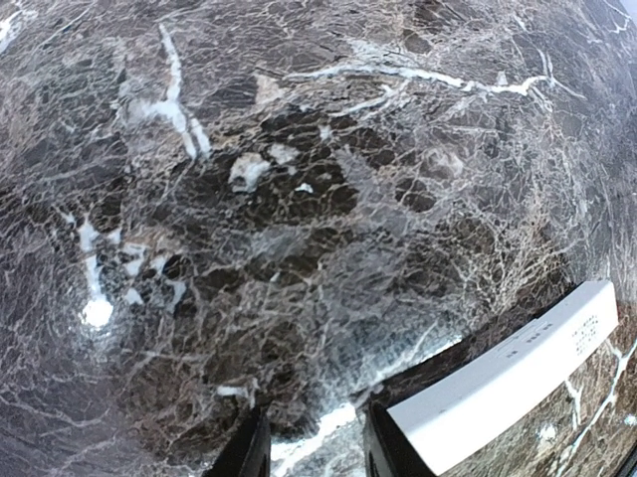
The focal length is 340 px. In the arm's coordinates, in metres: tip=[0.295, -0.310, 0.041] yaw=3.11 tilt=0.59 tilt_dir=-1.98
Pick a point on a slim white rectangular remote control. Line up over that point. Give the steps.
Slim white rectangular remote control: pixel (508, 383)
Where the gripper would land: (299, 392)
Error right in the picture: about 0.080 m
Error up in the picture: about -0.002 m
Picture right, in the arm's axes = (cos(yaw), sin(yaw)) = (cos(3.11), sin(3.11)) = (-1.000, 0.032)
Picture up, in the arm's axes = (-sin(yaw), cos(yaw)) = (-0.032, -1.000)
Move = error right * picture right + error up * picture up = 0.080 * (-1.000, 0.032) + (-0.002) * (-0.032, -1.000) = (-0.080, 0.005) m
New position = tip + move = (0.295, -0.310) + (-0.080, 0.005) = (0.215, -0.305) m
Length of the move = sqrt((-0.080)^2 + 0.005^2) = 0.080 m
Lined up before moving (within 0.02 m)? 0.080 >= 0.02, so no
